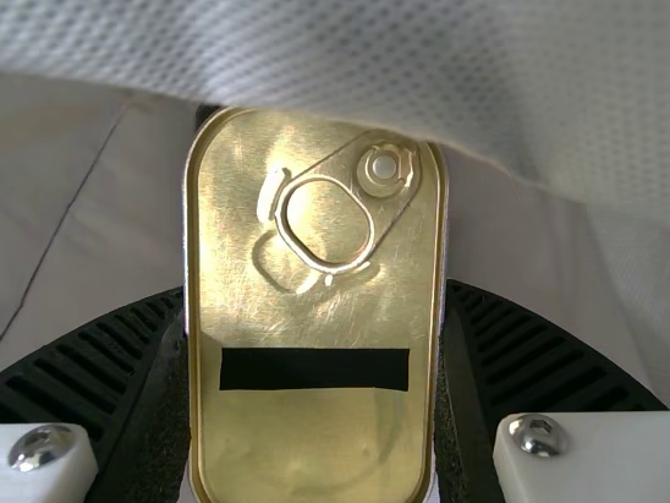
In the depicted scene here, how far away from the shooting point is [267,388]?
102mm

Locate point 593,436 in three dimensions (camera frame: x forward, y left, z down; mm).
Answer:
(61, -34, 24)

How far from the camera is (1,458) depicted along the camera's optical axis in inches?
2.41

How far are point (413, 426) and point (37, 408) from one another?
7.0 cm

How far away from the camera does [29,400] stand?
77 millimetres

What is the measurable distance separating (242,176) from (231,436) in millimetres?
55

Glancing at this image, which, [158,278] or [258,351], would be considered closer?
[258,351]

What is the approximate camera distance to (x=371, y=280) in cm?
10.0

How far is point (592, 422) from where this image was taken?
63 mm

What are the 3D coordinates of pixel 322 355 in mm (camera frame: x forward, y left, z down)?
(101, 3, 22)

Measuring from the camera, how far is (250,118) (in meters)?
0.10

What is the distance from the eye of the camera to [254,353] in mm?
101

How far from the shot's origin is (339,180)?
98 mm

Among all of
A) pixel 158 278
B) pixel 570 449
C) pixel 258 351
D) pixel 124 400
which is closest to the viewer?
pixel 570 449

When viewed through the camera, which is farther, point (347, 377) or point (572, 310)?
point (572, 310)

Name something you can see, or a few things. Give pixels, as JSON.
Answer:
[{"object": "pull ring", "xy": [329, 268]}]

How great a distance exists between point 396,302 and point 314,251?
0.02 m
